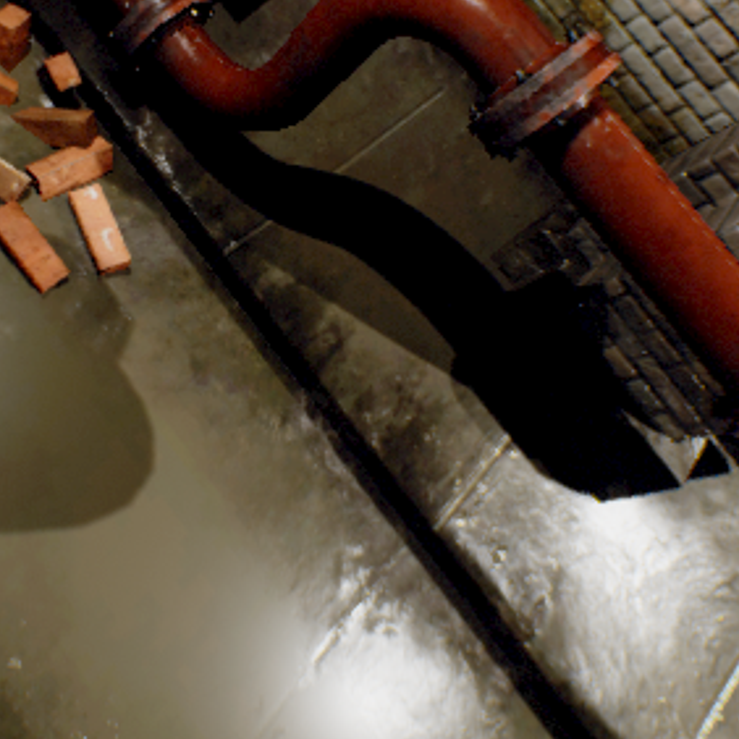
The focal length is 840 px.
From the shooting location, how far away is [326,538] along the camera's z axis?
3.13 m

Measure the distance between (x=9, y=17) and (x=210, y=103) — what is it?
0.84 m

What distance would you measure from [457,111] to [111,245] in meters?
1.61

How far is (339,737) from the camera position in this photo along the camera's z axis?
2962mm

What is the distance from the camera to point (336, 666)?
3.02m

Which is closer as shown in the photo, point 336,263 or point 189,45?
point 189,45

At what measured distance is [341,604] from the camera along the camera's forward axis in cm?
310

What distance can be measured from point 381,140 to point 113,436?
1647mm

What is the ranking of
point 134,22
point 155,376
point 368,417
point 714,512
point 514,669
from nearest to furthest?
1. point 134,22
2. point 155,376
3. point 368,417
4. point 514,669
5. point 714,512

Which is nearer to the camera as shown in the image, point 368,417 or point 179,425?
point 179,425

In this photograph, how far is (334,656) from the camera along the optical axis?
9.93 ft

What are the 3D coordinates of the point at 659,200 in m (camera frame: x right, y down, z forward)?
(0.69, -0.43, 2.13)

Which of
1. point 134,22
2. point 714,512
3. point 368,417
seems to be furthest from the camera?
point 714,512

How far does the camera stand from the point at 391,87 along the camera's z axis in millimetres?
3479

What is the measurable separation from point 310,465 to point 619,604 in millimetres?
1349

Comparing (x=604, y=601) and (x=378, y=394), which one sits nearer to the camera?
(x=378, y=394)

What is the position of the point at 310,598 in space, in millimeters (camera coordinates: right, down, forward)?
(-226, 745, 3028)

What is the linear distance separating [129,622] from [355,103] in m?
2.15

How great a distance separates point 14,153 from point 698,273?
2203mm

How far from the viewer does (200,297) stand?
121 inches

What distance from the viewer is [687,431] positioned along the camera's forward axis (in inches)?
132

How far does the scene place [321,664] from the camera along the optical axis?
299 centimetres

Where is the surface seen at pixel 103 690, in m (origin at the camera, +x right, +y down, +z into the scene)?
(-0.79, 0.91, 2.55)
